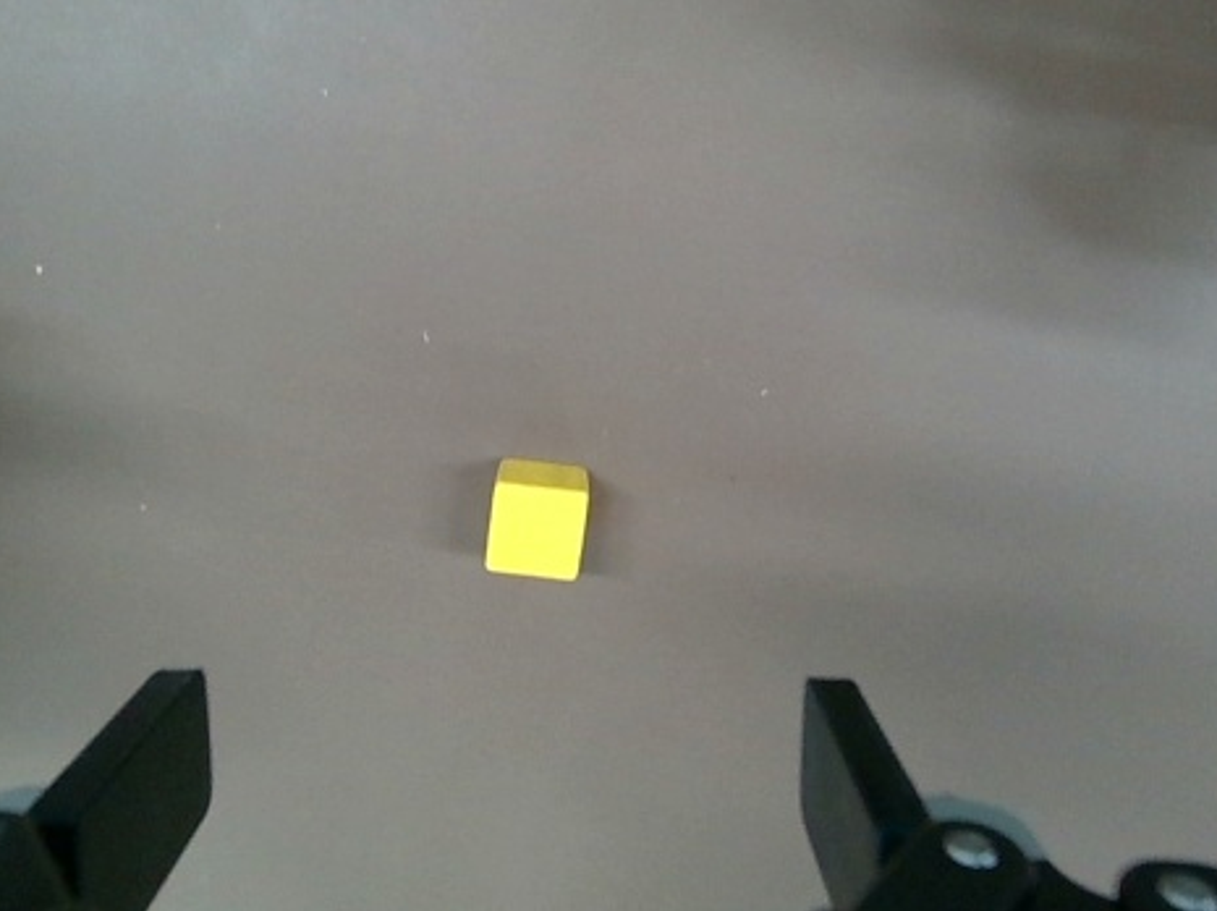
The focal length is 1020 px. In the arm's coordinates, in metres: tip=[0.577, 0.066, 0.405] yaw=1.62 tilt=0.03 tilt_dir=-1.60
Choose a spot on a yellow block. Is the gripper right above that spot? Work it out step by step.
Yellow block: at (537, 519)
Where the gripper would land: (577, 357)
Error right in the image ≈ -0.021 m
Error up in the image ≈ -0.078 m
Image right, in the arm's axes = (cos(yaw), sin(yaw)) = (cos(1.62), sin(1.62)) = (-0.049, 0.999)
Image up, in the arm's axes = (-sin(yaw), cos(yaw)) = (-0.999, -0.049)
Move = error right × image right + error up × image up = -0.021 × (-0.049, 0.999) + (-0.078) × (-0.999, -0.049) = (0.079, -0.017) m
Goal = tip + move = (0.577, 0.066) + (0.079, -0.017) = (0.656, 0.049) m
Length of the move = √(0.079² + (-0.017)²) = 0.081 m
Lined up (within 0.02 m)? 0.081 ≥ 0.02, so no
